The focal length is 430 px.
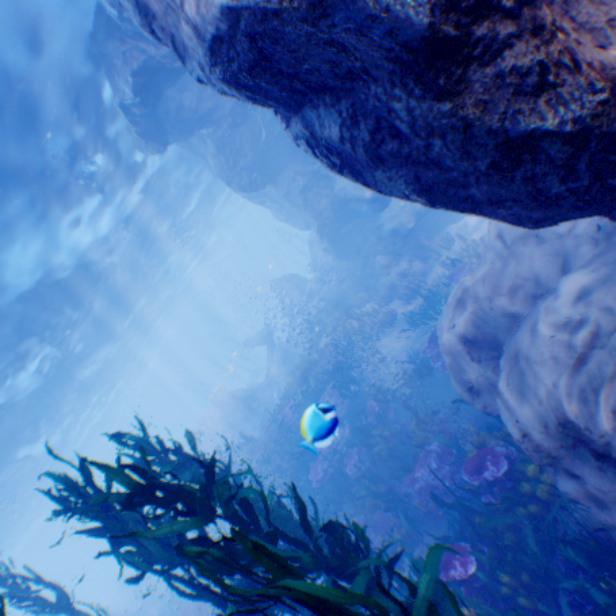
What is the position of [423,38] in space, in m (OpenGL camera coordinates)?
(0.68, 1.60, -2.69)

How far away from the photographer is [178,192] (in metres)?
25.1

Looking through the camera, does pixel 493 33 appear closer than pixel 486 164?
Yes

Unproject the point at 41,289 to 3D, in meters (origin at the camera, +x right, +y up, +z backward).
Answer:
(-9.97, 0.68, -15.67)

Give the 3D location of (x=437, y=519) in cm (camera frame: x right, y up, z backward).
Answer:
(298, -489, -1001)

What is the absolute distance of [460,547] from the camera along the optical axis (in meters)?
6.74

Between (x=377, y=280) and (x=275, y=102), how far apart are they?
18.1 metres

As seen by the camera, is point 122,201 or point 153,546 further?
point 122,201

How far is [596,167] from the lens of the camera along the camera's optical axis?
2.91m

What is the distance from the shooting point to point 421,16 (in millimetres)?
2575

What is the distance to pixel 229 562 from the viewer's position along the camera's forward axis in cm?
265

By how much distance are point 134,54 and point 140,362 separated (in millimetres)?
43085

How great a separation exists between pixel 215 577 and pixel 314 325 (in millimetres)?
22433

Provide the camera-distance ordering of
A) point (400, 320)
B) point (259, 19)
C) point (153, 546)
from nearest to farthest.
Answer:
point (259, 19) → point (153, 546) → point (400, 320)

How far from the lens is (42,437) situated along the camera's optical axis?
91.2 ft

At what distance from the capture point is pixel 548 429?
14.8 feet

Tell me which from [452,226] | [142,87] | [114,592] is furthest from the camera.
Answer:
[114,592]

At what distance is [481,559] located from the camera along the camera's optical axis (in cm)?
628

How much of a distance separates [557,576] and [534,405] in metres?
2.72

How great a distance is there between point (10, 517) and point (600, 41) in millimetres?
42741

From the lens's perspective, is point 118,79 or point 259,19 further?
point 118,79

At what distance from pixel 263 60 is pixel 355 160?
1.53 metres

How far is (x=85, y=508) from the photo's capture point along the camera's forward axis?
4863 mm
